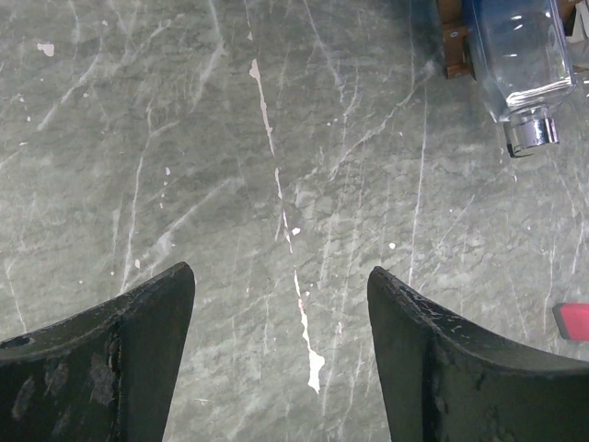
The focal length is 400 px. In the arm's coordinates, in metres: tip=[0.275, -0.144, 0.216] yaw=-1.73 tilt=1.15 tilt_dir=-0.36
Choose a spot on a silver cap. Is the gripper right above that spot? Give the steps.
Silver cap: at (534, 133)
Where the gripper would land: (188, 291)
Offset right in the image ≈ 0.238 m
Offset up in the image ≈ 0.125 m
Image right, in the arm's axes = (cos(yaw), sin(yaw)) = (cos(-1.73), sin(-1.73)) = (-0.159, -0.987)
Image up, in the arm's axes = (-sin(yaw), cos(yaw)) = (0.987, -0.159)
Move = offset right × image right + offset up × image up = 0.238 × (-0.159, -0.987) + 0.125 × (0.987, -0.159) = (0.086, -0.255) m
Target = tip + move = (0.275, -0.144) + (0.086, -0.255) = (0.361, -0.399) m
Distance to move = √(0.086² + (-0.255)²) = 0.269 m
Lined up (within 0.02 m)? 0.269 ≥ 0.02, so no
